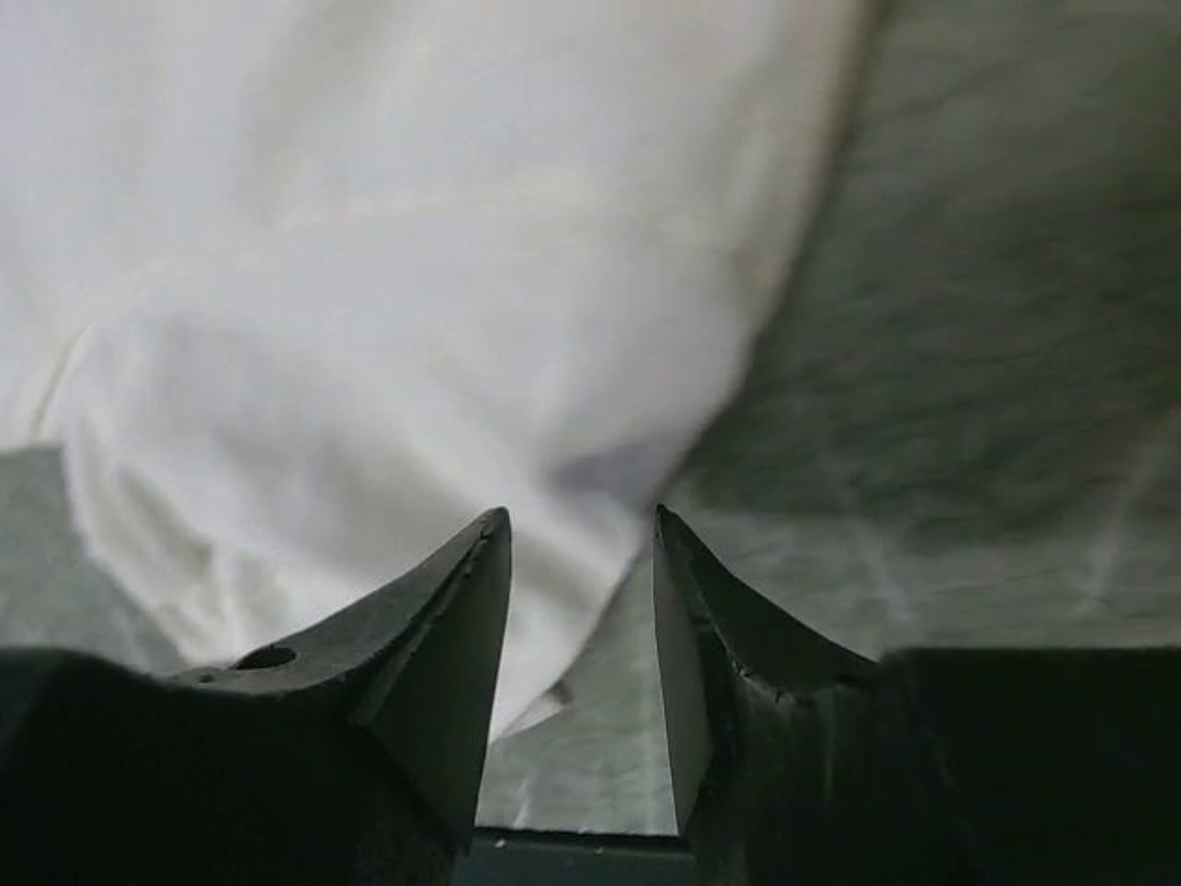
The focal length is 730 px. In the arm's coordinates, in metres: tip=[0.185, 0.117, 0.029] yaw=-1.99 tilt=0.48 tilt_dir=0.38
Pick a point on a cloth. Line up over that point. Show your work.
Cloth: pixel (366, 272)
Spot straight below the gripper: (605, 490)
Offset right in the image ≈ -0.054 m
Offset up in the image ≈ 0.044 m
Image right, in the arm's axes = (cos(yaw), sin(yaw)) = (cos(-1.99), sin(-1.99)) = (-0.407, -0.913)
Image up, in the arm's axes = (-sin(yaw), cos(yaw)) = (0.913, -0.407)
Move = offset right × image right + offset up × image up = -0.054 × (-0.407, -0.913) + 0.044 × (0.913, -0.407) = (0.062, 0.031) m
New position = tip + move = (0.185, 0.117) + (0.062, 0.031) = (0.247, 0.148) m
Distance to move = √(0.062² + 0.031²) = 0.069 m
Already lined up (within 0.02 m)? 0.069 ≥ 0.02, so no
